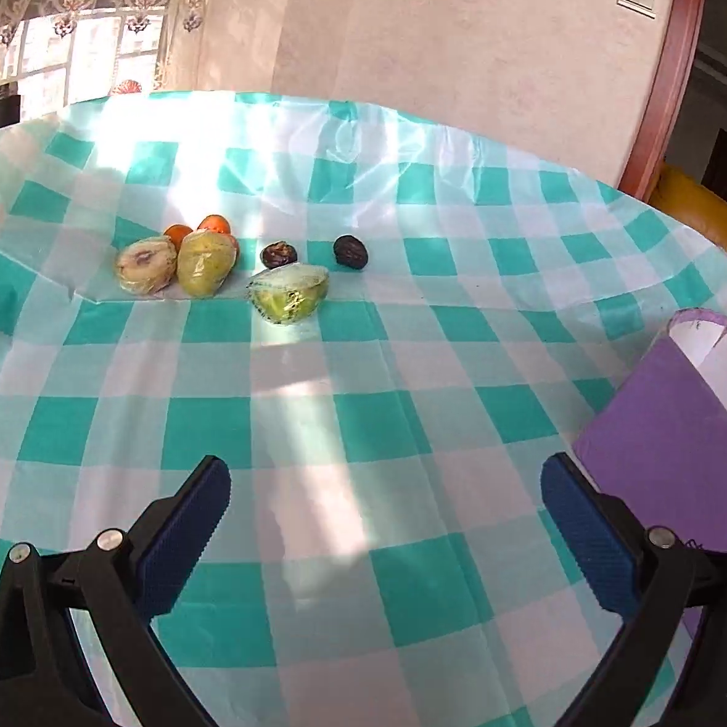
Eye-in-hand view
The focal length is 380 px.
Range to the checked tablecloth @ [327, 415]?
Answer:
Roughly 24.4 centimetres.
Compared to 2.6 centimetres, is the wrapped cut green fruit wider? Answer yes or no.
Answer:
Yes.
